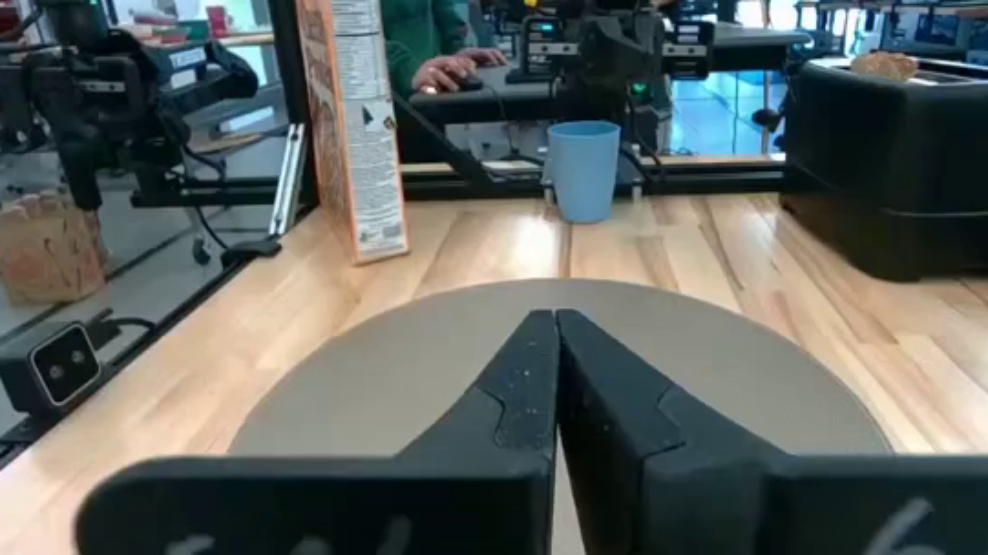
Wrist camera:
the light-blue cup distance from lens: 66 centimetres
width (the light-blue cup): 8 centimetres
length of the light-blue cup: 12 centimetres
